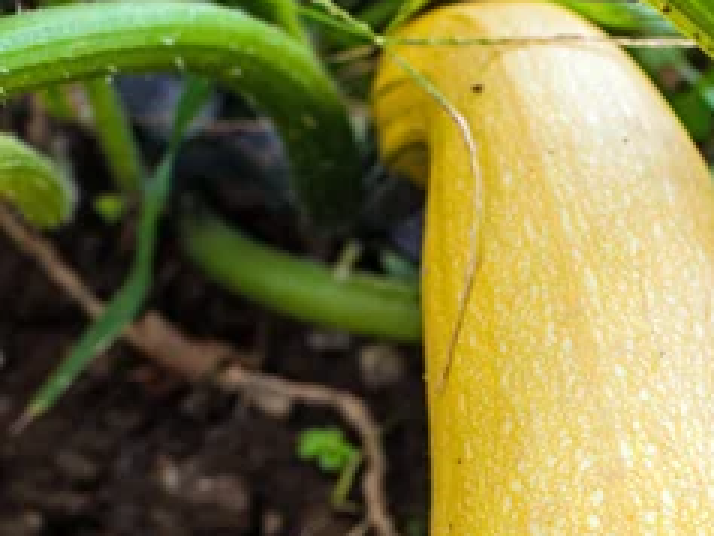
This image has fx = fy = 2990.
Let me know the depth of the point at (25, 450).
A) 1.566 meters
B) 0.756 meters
B

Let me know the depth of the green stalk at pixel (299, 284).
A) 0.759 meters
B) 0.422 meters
A

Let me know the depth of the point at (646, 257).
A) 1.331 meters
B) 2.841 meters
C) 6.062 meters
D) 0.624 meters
D

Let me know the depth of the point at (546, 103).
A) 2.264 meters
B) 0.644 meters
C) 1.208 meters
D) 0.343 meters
B

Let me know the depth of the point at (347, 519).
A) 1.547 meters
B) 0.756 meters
B

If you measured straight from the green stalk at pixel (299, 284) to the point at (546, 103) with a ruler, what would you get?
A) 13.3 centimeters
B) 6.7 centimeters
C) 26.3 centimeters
A

